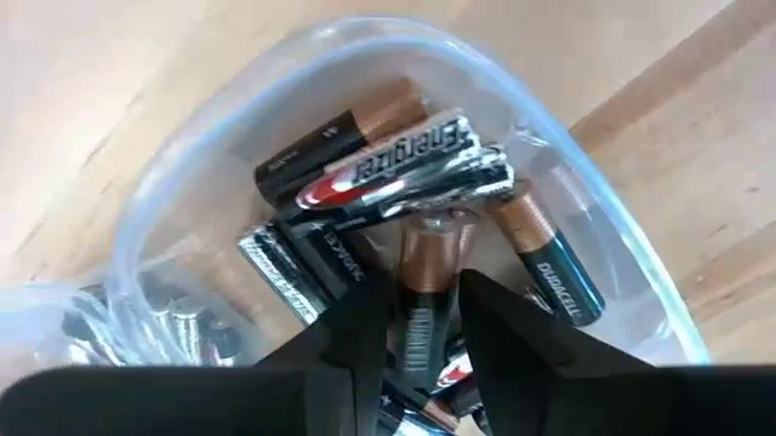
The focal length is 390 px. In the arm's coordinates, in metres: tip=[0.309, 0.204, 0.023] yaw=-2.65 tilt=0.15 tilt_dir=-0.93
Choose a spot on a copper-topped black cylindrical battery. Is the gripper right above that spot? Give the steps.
Copper-topped black cylindrical battery: pixel (535, 236)
Where the gripper would land: (426, 289)
Gap right in the picture ≈ 0.029 m
Gap up in the picture ≈ 0.015 m
Picture right, in the arm's axes = (cos(yaw), sin(yaw)) = (cos(-2.65), sin(-2.65)) = (-0.882, -0.472)
Picture up, in the arm's axes = (-sin(yaw), cos(yaw)) = (0.472, -0.882)
Move = gap right × picture right + gap up × picture up = 0.029 × (-0.882, -0.472) + 0.015 × (0.472, -0.882) = (-0.018, -0.027) m
Goal = tip + move = (0.309, 0.204) + (-0.018, -0.027) = (0.291, 0.177) m
Distance to move = √((-0.018)² + (-0.027)²) = 0.032 m
Lined up (within 0.02 m)? 0.032 ≥ 0.02, so no
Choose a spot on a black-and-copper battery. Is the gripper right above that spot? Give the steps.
Black-and-copper battery: pixel (429, 264)
Where the gripper would land: (426, 289)
Gap right in the picture ≈ 0.000 m
Gap up in the picture ≈ 0.009 m
Picture right, in the arm's axes = (cos(yaw), sin(yaw)) = (cos(-2.65), sin(-2.65)) = (-0.882, -0.472)
Picture up, in the arm's axes = (-sin(yaw), cos(yaw)) = (0.472, -0.882)
Move = gap right × picture right + gap up × picture up = 0.000 × (-0.882, -0.472) + 0.009 × (0.472, -0.882) = (0.004, -0.008) m
Goal = tip + move = (0.309, 0.204) + (0.004, -0.008) = (0.313, 0.196) m
Distance to move = √(0.004² + (-0.008)²) = 0.009 m
Lined up (within 0.02 m)? 0.009 < 0.02, so yes
